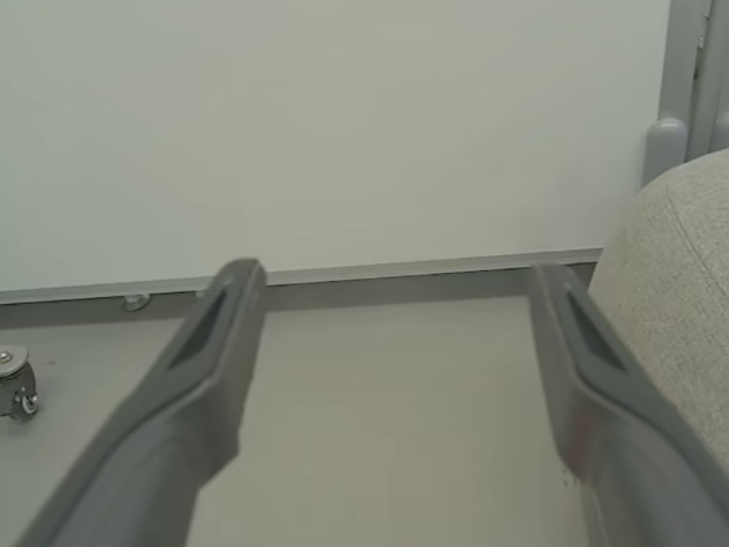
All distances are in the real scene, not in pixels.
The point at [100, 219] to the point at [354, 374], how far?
It comes to 352mm.
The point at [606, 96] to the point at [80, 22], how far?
It comes to 528mm.
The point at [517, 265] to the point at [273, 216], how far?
It comes to 289mm.
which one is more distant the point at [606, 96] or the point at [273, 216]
The point at [273, 216], I'd say.
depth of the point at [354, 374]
Approximately 745mm.
